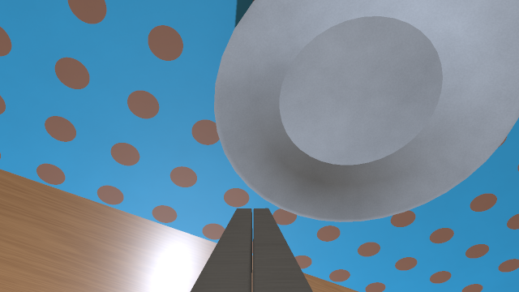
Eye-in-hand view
Question: Going 0.12 m along the direction the fingers point: short of the plate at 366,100 still? (yes/no)
Answer: no

Question: Along the gripper's axis, how far is the spot at 415,176 ahead of the jaws?
Answer: 0.061 m forward.

Question: Depth of the spot at 176,249 from the viewer?
Answer: About 0.270 m from the camera.

Question: is the gripper right of the plate
(yes/no)
Answer: no

Question: Is the fingertip distance to the spot at 13,148 shorter than 0.1 m? (yes/no)
Answer: no

